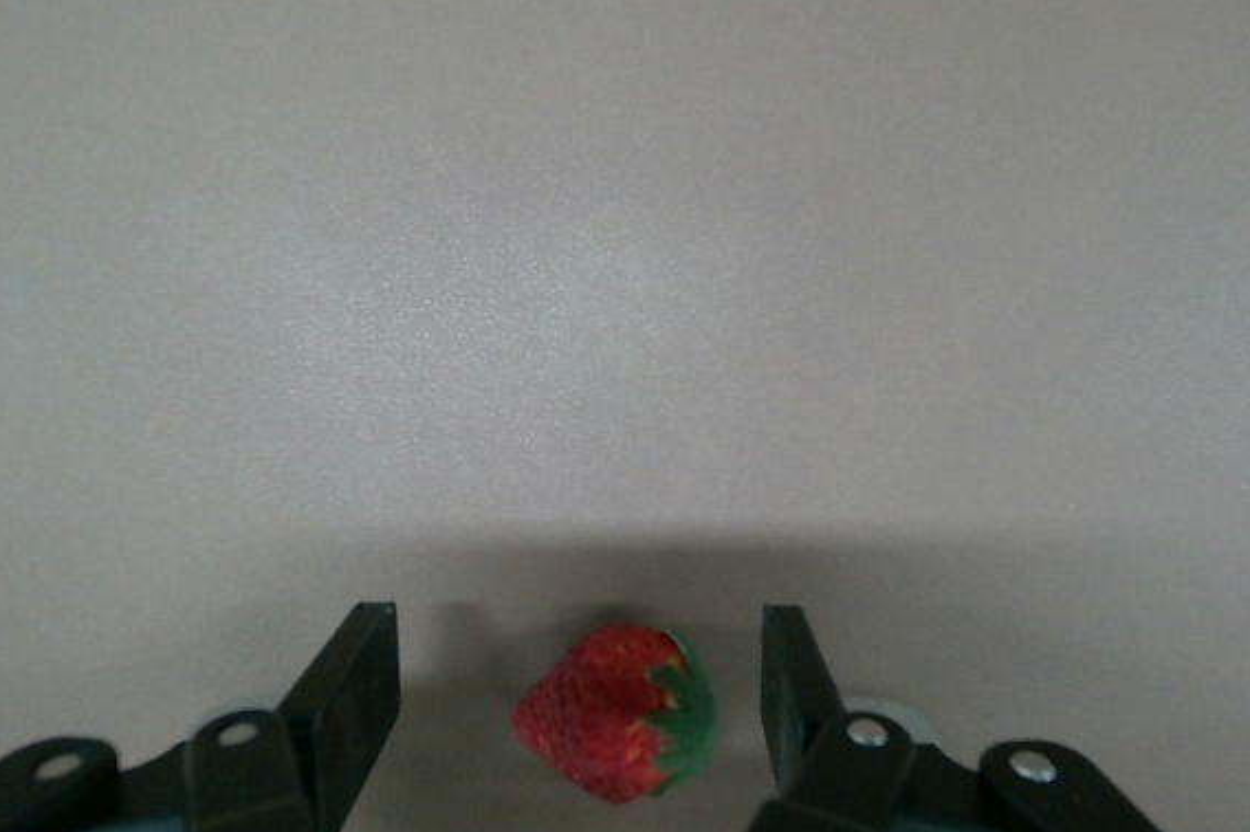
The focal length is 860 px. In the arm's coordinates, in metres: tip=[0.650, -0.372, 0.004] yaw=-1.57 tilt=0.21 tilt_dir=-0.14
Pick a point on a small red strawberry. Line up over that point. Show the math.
Small red strawberry: pixel (621, 718)
Where the gripper would land: (578, 642)
Gap right in the image ≈ 0.008 m
Gap up in the image ≈ -0.011 m
Image right, in the arm's axes = (cos(yaw), sin(yaw)) = (cos(-1.57), sin(-1.57)) = (0.001, -1.000)
Image up, in the arm's axes = (-sin(yaw), cos(yaw)) = (1.000, 0.001)
Move = gap right * image right + gap up * image up = 0.008 * (0.001, -1.000) + (-0.011) * (1.000, 0.001) = (-0.011, -0.008) m
New position = tip + move = (0.650, -0.372) + (-0.011, -0.008) = (0.639, -0.380) m
Length of the move = sqrt((-0.011)^2 + (-0.008)^2) = 0.014 m
Lined up before moving (within 0.02 m)? 0.014 < 0.02, so yes
